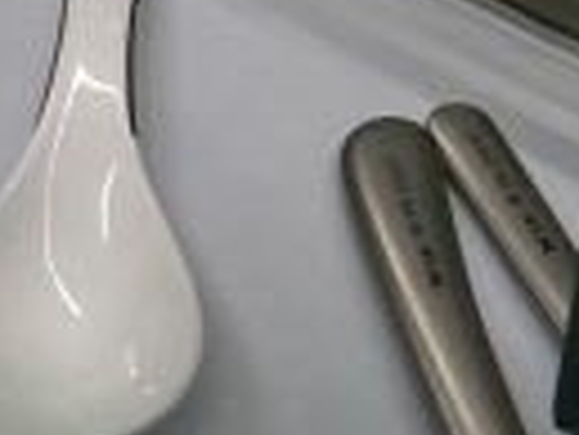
Can you tell how far the white spoon at (x=69, y=298) is from the camera? Tell me briefly. Its depth is about 0.154 m.
please estimate depth for the spot at pixel (x=433, y=293)
Tell me briefly. Estimated at 0.163 m.
From the camera's point of view, which is nearer: the spot at pixel (x=424, y=221) or the spot at pixel (x=500, y=91)? Tell me briefly. the spot at pixel (x=424, y=221)
